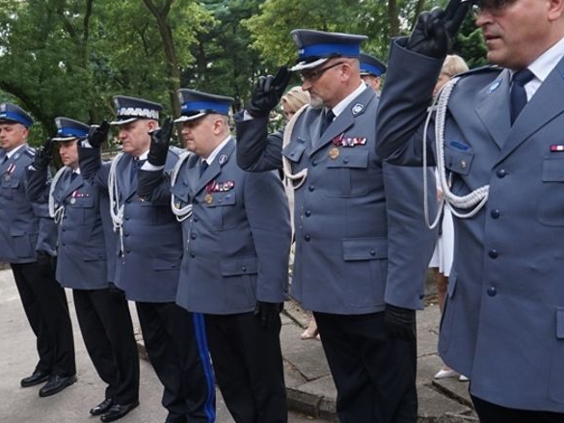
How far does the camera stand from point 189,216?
391cm

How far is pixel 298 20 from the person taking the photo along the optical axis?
2419 cm

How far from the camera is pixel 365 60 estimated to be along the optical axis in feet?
14.7

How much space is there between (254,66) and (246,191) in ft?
118

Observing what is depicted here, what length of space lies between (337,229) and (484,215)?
0.99m

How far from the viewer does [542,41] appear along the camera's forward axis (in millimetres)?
1991

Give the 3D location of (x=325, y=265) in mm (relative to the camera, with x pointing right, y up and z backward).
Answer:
(180, -230, -3021)

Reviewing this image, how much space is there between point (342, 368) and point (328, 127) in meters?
1.06

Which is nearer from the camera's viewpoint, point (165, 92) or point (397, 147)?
point (397, 147)

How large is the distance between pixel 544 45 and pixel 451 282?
2.43 ft

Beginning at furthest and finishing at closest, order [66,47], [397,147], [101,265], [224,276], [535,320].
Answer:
[66,47] > [101,265] > [224,276] > [397,147] > [535,320]

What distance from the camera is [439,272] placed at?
4.78 m

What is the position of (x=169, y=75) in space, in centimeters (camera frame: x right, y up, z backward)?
(-388, 465, -2407)

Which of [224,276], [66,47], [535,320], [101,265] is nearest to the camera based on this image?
[535,320]

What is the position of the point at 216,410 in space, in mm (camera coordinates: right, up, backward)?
(-431, -1306, -4572)

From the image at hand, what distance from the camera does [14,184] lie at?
530cm

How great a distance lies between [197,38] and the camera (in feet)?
120

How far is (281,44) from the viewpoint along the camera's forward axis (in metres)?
27.3

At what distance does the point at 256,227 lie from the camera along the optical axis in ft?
11.6

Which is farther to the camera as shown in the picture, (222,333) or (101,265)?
(101,265)

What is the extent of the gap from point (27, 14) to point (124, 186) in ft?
68.5

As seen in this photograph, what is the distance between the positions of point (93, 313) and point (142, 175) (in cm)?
130

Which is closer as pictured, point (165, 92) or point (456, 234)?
point (456, 234)
